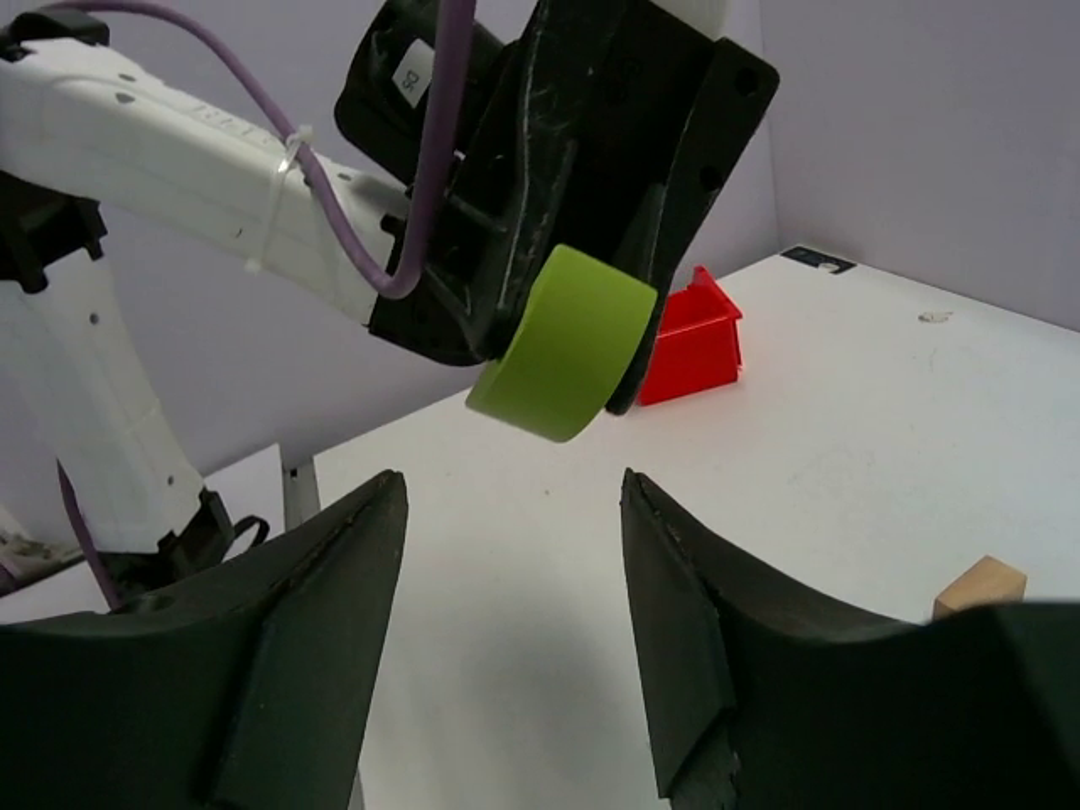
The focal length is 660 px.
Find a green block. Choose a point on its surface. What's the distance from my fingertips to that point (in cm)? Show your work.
Where the fingertips would meet: pixel (512, 488), depth: about 14.9 cm
Green block: pixel (566, 338), depth: about 13.7 cm
Ahead = object depth - fingertip depth = 13.7 - 14.9 = -1.2 cm
Right of the fingertips: about 1.2 cm
Down from the fingertips: about -3.2 cm
Total distance = sqrt(ahead^2 + right^2 + down^2) = sqrt((-1.2)^2 + 1.2^2 + (-3.2)^2) = 3.6 cm
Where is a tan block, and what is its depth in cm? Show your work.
Pixel: (981, 586)
Edge pixels: (940, 592), (1024, 573)
Apparent span = sqrt((1024 - 940)^2 + (592 - 573)^2) = 86 px
Actual span: about 4.9 cm
Distance from the camera = focal length * actual span / apparent span = 660 * 4.9 / 86 = 37.6 cm
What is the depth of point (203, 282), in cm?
69.7
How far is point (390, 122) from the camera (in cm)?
27.2
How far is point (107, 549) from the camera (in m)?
0.439
